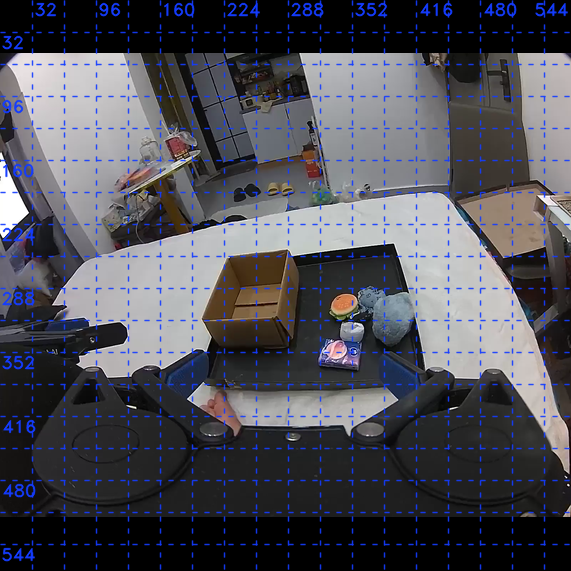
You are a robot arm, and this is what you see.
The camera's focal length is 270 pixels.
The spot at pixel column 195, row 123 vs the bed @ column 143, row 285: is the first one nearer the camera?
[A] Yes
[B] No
B
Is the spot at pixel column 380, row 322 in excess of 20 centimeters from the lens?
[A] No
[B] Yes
B
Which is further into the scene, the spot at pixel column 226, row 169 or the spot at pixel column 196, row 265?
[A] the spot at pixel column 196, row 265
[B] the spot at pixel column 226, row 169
B
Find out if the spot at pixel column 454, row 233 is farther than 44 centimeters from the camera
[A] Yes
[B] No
A
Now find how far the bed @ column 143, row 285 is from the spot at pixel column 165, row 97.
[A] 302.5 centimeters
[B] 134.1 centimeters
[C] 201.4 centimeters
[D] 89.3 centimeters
A
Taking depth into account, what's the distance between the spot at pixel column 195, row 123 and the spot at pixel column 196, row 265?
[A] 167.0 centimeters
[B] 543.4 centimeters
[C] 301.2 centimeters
C
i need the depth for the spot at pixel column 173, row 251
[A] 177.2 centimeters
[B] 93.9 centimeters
B
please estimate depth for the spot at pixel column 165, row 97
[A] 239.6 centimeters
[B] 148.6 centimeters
A
